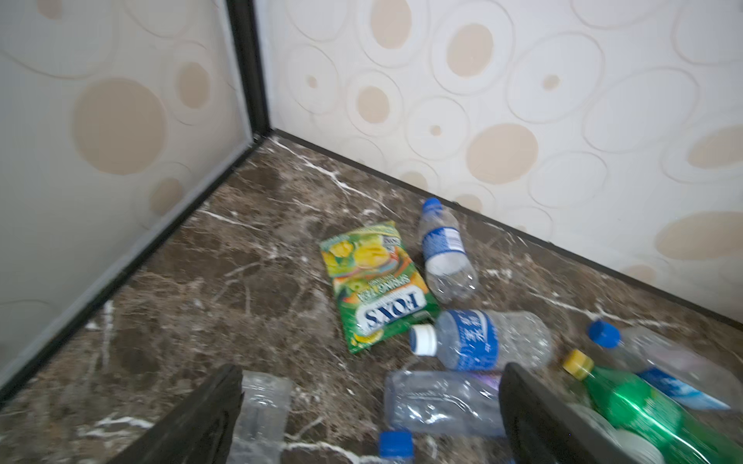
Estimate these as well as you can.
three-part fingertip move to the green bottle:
right 11.7 inches, down 8.0 inches and forward 4.3 inches
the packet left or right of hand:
right
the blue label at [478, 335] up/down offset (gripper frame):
down 5.3 inches
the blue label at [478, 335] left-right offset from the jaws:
right 4.8 inches
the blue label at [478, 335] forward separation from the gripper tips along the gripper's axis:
5.6 inches
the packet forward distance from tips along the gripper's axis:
7.8 inches
